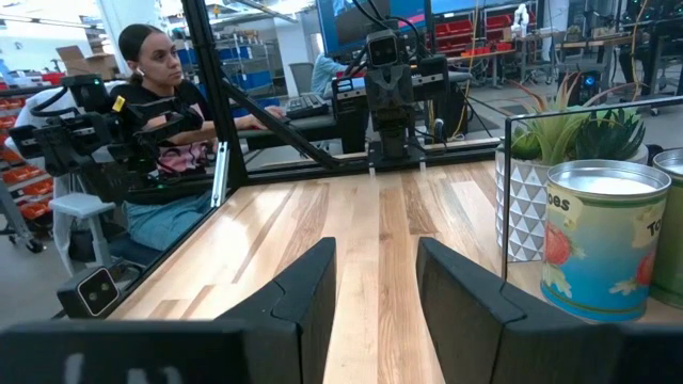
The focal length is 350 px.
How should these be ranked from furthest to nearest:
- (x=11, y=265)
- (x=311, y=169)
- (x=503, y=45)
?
(x=503, y=45) → (x=11, y=265) → (x=311, y=169)

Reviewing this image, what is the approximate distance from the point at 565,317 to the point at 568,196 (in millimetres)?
212

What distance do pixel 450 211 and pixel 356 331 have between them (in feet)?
0.820

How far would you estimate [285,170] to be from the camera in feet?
2.424

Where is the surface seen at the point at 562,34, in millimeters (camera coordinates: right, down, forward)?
(1937, -1416, 3063)

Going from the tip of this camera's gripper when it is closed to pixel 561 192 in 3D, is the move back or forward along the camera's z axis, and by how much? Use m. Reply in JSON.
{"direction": "forward", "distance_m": 0.133}

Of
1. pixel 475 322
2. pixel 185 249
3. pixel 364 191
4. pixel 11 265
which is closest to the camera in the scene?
pixel 475 322

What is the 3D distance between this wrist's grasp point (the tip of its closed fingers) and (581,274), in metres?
0.210

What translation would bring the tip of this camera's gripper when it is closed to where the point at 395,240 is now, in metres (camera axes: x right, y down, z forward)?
(0.053, 0.041, 0.332)

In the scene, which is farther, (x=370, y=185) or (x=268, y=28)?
(x=268, y=28)

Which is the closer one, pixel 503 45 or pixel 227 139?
pixel 227 139

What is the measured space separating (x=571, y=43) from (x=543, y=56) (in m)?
0.228

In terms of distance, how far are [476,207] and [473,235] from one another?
0.250 feet

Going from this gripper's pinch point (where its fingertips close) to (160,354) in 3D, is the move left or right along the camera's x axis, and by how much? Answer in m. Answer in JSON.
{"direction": "left", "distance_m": 0.029}

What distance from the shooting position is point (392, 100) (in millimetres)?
539

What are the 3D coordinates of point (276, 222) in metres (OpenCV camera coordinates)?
(-0.104, 0.044, 0.528)

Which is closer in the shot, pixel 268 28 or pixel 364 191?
pixel 364 191

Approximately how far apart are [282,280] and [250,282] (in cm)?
34.4

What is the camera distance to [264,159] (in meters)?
0.806

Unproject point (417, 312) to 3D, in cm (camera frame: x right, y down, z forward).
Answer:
(6.7, 10.9, 32.0)

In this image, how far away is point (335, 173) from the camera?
0.685 meters

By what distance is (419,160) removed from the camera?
2.176ft

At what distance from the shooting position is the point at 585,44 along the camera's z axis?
2920 millimetres

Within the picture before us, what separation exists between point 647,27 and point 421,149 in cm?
329.7

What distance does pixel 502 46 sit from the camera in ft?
10.492

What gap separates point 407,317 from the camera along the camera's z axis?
31.6 cm

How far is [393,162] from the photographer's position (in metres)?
0.670
